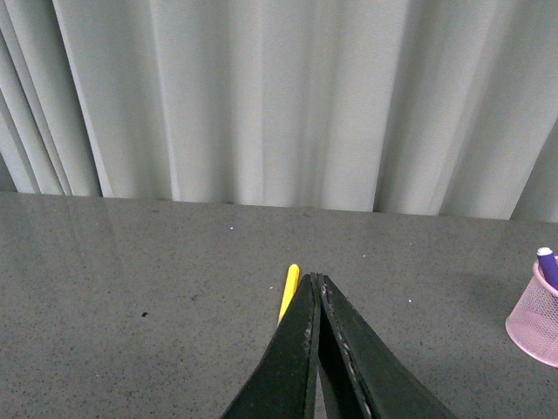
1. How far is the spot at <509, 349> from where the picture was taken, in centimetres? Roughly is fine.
41cm
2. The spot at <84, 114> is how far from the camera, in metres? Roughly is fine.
0.57m
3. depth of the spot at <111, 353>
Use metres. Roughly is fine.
0.38m
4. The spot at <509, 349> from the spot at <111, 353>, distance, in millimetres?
463mm
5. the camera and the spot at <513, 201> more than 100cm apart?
nope
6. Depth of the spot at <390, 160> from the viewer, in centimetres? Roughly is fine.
64cm
